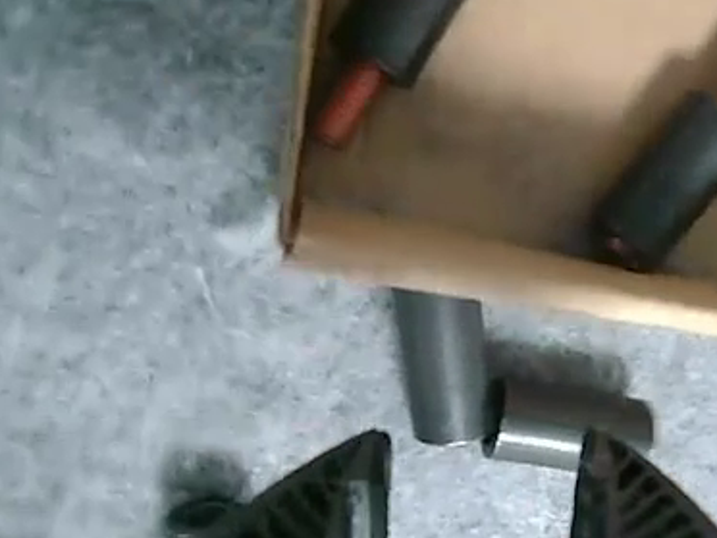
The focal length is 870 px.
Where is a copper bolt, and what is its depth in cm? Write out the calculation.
Pixel: (357, 87)
Opposite edges: (324, 145), (372, 63)
Apparent size = sqrt((372 - 324)**2 + (145 - 63)**2) = 95 px
Real size ~ 1.8 cm
Depth = focal length * real size / apparent size = 870 * 1.8 / 95 = 16.5 cm
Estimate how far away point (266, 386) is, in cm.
18.6
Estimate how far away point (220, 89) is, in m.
0.177
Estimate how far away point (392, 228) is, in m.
0.162
